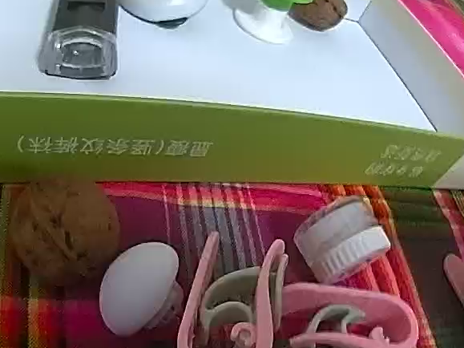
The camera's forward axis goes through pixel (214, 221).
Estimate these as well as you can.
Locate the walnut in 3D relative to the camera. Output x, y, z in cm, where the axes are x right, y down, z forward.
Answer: (5.7, -12.6, 25.2)
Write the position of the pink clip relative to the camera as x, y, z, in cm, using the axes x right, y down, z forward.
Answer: (0.3, 2.4, 12.1)
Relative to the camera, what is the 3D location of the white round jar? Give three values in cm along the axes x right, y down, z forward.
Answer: (3.8, 0.3, 14.9)
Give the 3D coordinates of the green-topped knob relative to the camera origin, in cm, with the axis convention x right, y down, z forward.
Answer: (2.9, -11.5, 22.9)
